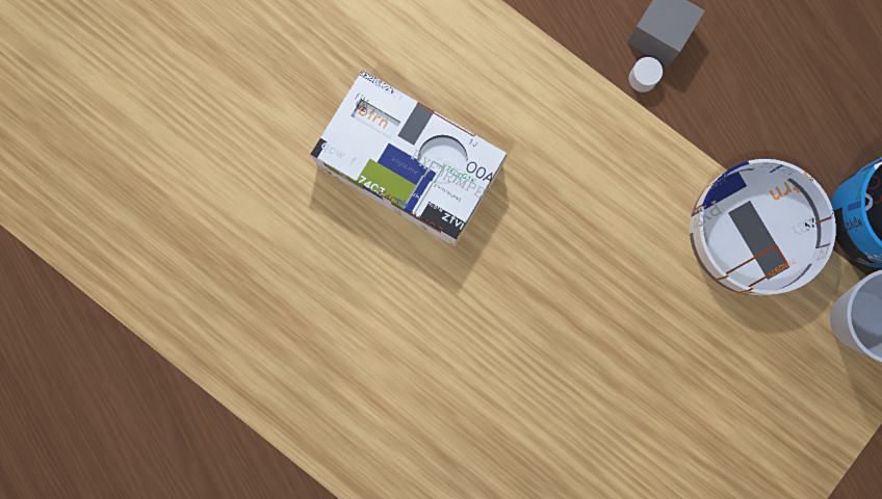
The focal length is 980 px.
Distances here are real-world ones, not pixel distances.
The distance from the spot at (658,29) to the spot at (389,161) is 18.1 cm.
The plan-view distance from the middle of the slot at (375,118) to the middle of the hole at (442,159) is 4.6 cm.
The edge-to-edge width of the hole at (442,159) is 3.0 cm.
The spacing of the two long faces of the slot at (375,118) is 1.2 cm.
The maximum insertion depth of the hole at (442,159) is 0.7 cm.
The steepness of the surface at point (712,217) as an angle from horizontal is 0°.
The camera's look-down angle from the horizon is 83°.
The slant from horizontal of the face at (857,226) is 89°.
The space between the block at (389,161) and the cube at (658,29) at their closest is 11.2 cm.
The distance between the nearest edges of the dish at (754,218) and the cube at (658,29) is 7.6 cm.
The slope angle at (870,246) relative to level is 89°.
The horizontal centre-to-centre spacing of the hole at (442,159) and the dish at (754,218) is 19.6 cm.
